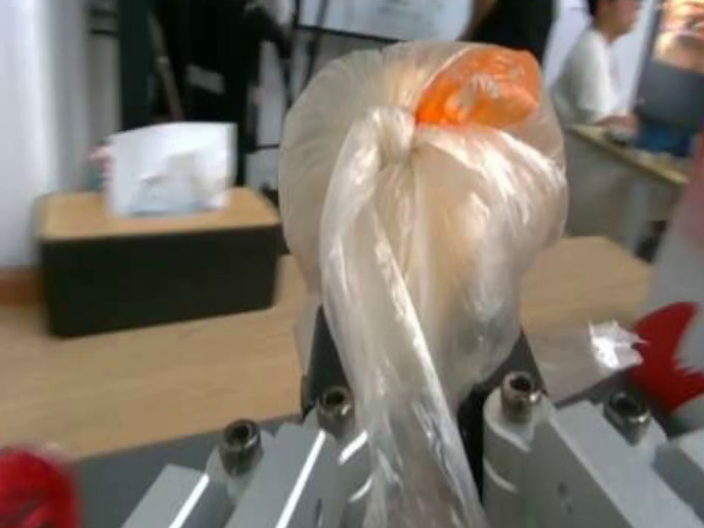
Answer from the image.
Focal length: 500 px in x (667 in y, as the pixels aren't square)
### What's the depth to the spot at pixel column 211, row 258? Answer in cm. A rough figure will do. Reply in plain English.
Around 52 cm.

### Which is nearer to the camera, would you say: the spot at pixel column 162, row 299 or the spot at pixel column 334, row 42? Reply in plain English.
The spot at pixel column 162, row 299 sits closer.

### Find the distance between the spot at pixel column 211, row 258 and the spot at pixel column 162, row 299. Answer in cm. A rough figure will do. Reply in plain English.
My estimate is 6 cm.

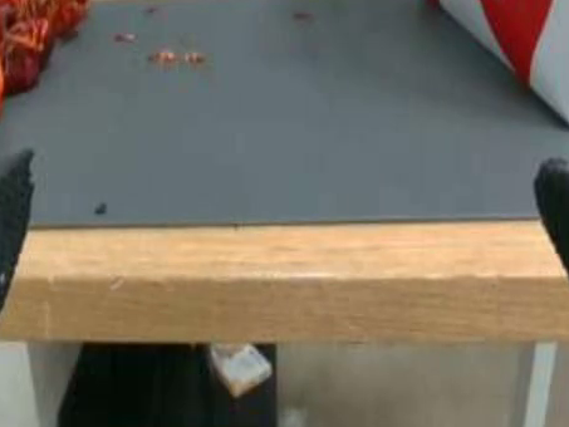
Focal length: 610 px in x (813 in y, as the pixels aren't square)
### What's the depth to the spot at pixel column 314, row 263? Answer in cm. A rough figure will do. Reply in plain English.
Around 23 cm.

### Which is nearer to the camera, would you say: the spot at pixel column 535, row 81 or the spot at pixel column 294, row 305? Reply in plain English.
The spot at pixel column 294, row 305 sits closer.

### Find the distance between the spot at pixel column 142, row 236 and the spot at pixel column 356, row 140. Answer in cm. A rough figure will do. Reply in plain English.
My estimate is 12 cm.

